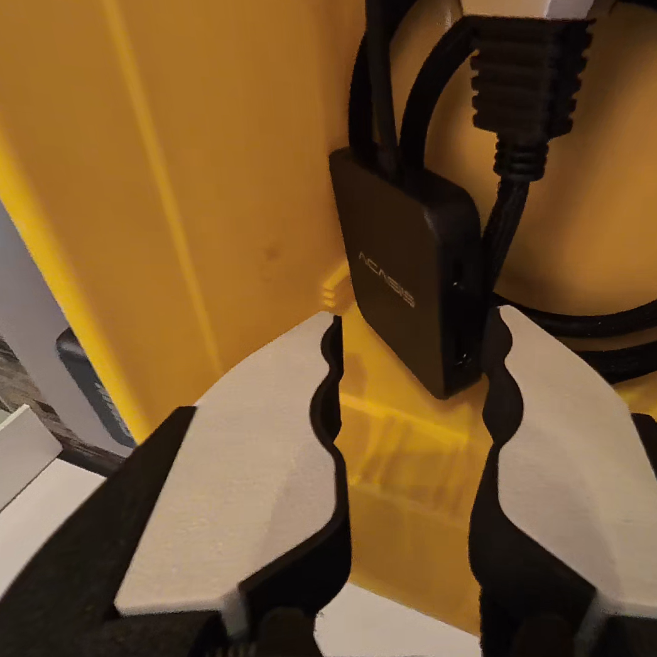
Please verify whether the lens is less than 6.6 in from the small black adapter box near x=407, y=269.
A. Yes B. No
A
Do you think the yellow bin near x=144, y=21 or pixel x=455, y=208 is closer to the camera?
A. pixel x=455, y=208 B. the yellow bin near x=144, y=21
B
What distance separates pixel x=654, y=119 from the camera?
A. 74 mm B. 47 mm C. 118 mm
C
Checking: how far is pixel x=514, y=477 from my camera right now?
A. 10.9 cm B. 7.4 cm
B
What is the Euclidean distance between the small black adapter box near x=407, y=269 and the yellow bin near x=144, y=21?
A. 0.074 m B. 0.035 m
A
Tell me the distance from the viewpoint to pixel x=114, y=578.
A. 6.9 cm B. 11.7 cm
A
